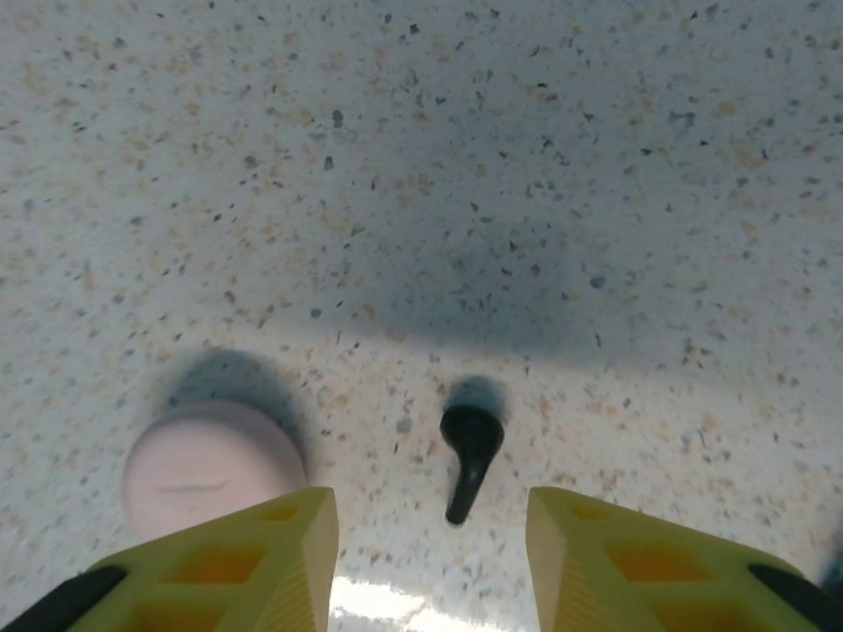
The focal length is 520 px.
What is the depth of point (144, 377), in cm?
15.1
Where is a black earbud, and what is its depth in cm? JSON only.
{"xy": [466, 453], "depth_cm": 12.7}
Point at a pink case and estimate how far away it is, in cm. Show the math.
Position in the image: (215, 466)
Edges: (122, 487), (285, 433)
Apparent size = sqrt((285 - 122)^2 + (487 - 433)^2) = 172 px
Actual size ≈ 4.5 cm
Distance = focal length * actual size / apparent size = 520 * 4.5 / 172 = 13.6 cm
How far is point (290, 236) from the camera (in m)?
0.141
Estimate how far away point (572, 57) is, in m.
0.126
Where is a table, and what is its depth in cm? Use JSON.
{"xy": [593, 159], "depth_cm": 12.7}
